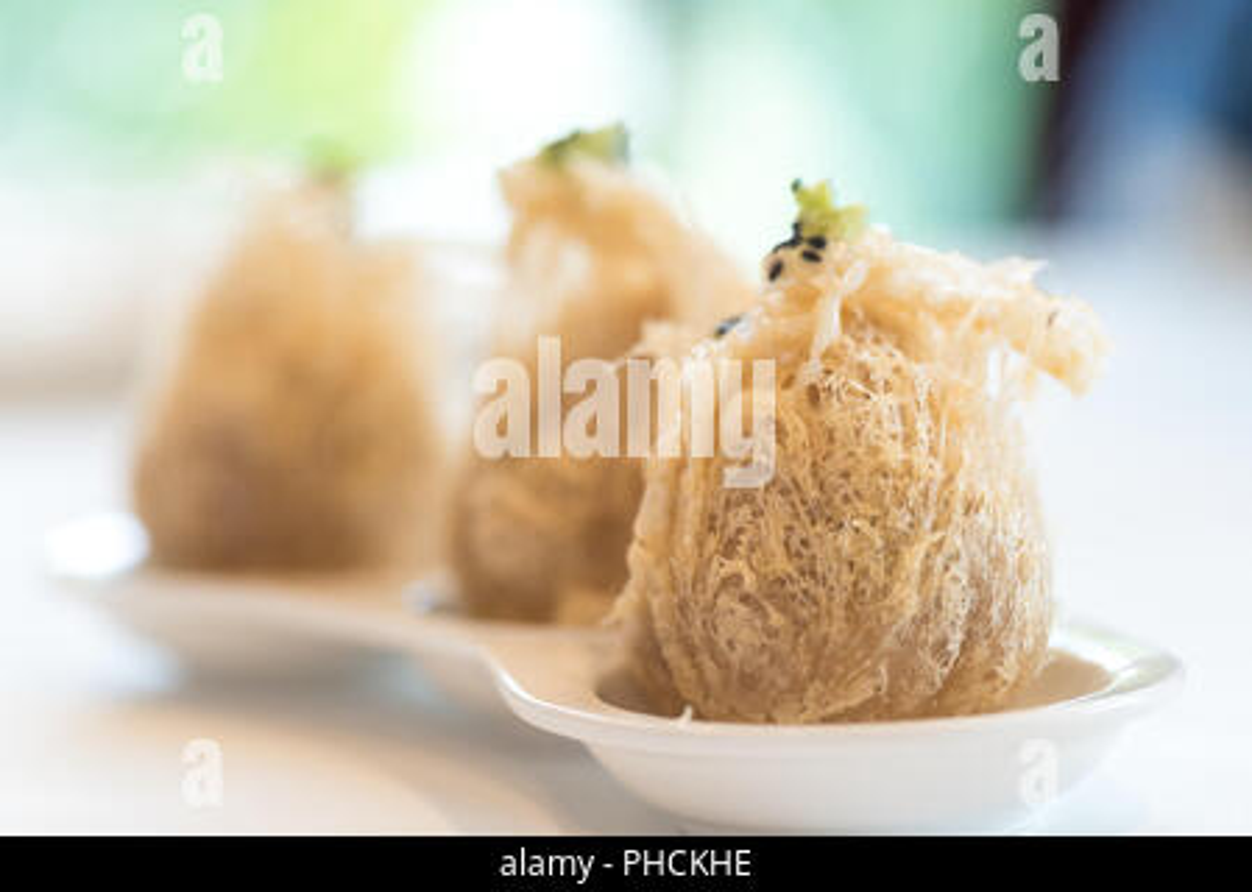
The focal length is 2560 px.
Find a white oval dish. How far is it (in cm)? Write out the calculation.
Location: (648, 742)
Opposite edges: (54, 575), (1083, 776)
Size in the image = sqrt((1083 - 54)**2 + (776 - 575)**2) = 1048 px
Actual size ~ 12.6 cm
Distance from the camera = focal length * actual size / size in the image = 2560 * 12.6 / 1048 = 30.8 cm
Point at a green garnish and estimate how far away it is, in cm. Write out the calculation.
Location: (589, 146)
Opposite edges: (539, 154), (628, 140)
Size in the image = sqrt((628 - 539)**2 + (154 - 140)**2) = 90 px
Actual size ~ 1.4 cm
Distance from the camera = focal length * actual size / size in the image = 2560 * 1.4 / 90 = 39.8 cm
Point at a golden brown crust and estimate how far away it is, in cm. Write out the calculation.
Location: (863, 503)
Opposite edges: (740, 720), (996, 268)
Size in the image = sqrt((996 - 740)**2 + (720 - 268)**2) = 519 px
Actual size ~ 6.3 cm
Distance from the camera = focal length * actual size / size in the image = 2560 * 6.3 / 519 = 31.1 cm
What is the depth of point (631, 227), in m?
0.383
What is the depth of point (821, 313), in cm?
31.2
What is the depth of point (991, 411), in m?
0.316
